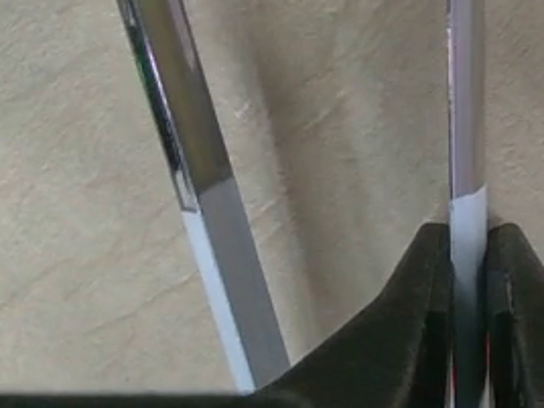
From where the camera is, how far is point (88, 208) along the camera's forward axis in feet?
0.574

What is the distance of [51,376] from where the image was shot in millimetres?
188

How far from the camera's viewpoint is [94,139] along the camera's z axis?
170 mm

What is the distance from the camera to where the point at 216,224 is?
14.1 centimetres

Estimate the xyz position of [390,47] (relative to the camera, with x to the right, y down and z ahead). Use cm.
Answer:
(2.0, -2.6, 14.6)

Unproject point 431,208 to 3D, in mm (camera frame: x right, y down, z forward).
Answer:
(28, 1, 151)

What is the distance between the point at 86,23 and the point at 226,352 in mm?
63

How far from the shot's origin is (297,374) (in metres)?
0.089

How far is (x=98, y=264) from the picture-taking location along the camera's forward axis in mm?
178

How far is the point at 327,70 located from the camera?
151 mm

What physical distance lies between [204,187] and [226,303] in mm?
21

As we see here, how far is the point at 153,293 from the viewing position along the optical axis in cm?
17.5

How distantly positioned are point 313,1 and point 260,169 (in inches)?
1.24

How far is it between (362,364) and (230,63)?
0.081 metres

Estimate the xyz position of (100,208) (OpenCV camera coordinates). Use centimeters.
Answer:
(-3.0, 0.0, 17.4)

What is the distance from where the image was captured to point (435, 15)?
5.56 inches
